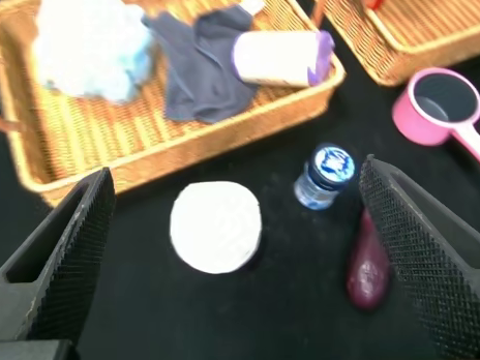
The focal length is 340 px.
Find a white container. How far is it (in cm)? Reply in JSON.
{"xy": [215, 227], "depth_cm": 37.9}
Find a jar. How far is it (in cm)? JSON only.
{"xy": [326, 177], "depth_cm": 34.0}
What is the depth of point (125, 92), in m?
0.427
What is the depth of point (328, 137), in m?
0.448
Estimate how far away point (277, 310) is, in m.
0.362
